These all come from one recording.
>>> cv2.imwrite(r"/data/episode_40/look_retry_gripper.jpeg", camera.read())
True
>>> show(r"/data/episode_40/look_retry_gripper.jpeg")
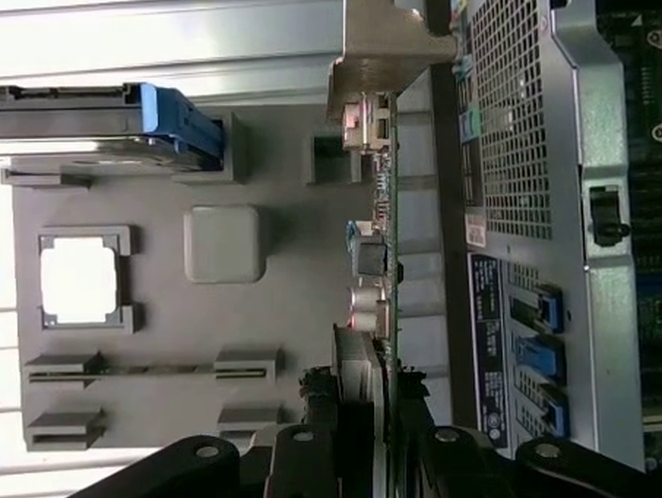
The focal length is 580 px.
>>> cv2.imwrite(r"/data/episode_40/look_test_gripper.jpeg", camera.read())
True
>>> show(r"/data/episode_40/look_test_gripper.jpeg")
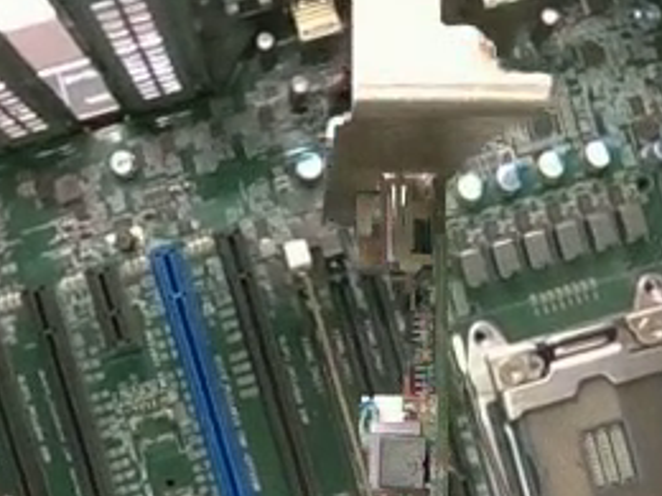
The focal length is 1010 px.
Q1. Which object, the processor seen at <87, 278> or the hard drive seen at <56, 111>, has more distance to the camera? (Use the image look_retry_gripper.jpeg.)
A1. Looks like the processor.

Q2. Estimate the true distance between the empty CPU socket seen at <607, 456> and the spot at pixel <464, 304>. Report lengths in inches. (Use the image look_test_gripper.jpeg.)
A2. Close to 2.6 inches.

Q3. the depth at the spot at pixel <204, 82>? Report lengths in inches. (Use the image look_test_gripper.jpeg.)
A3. The spot at pixel <204, 82> sits about 12.3 inches away.

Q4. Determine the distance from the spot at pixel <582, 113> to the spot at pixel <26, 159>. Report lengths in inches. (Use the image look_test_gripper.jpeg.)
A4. approx 6.8 inches

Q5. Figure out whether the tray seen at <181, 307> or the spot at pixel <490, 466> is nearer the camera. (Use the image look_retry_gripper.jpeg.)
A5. The nearer one is the spot at pixel <490, 466>.

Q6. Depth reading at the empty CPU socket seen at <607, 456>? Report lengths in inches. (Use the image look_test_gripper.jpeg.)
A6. About 12.2 inches.

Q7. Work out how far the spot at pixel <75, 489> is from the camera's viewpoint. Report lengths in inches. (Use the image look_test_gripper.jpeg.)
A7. It's roughly 12.0 inches from the lens.

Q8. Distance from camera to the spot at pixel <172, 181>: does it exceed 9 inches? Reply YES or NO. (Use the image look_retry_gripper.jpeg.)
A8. YES

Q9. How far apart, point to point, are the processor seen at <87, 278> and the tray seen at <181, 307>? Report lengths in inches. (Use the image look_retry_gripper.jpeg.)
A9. Best guess: 2.3 inches.

